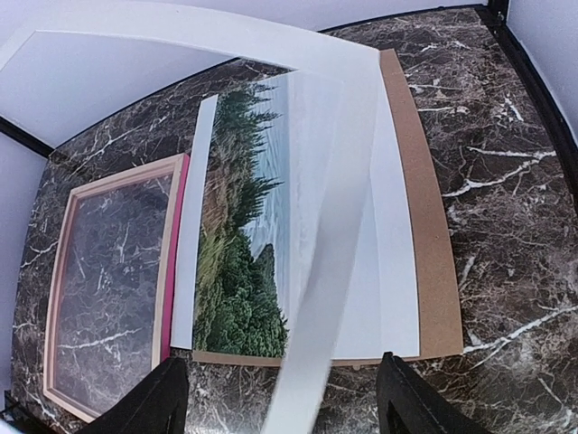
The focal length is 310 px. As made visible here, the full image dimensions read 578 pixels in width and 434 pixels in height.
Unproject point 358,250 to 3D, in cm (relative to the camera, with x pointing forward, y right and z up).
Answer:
(31.5, 8.1, -3.4)

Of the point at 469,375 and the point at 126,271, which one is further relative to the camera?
the point at 126,271

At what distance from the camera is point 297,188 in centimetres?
36.7

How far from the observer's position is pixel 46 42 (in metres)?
0.436

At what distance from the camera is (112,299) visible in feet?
1.415

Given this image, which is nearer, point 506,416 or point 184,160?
point 506,416

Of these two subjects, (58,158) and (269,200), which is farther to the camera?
(58,158)

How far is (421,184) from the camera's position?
1.018ft

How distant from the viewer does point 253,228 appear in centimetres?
37.2

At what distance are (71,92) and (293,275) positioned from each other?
0.676 m

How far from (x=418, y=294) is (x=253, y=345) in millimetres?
183

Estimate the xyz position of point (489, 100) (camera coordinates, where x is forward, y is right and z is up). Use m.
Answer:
(0.309, 0.263, 0.147)

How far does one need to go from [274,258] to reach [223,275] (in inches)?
2.68

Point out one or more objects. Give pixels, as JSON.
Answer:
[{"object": "blurred mat rail", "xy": [333, 271]}]

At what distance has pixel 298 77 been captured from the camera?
43.1 cm

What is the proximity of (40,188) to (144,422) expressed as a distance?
91.8 centimetres

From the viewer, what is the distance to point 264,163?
39.9 centimetres

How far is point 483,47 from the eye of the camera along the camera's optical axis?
0.334 m
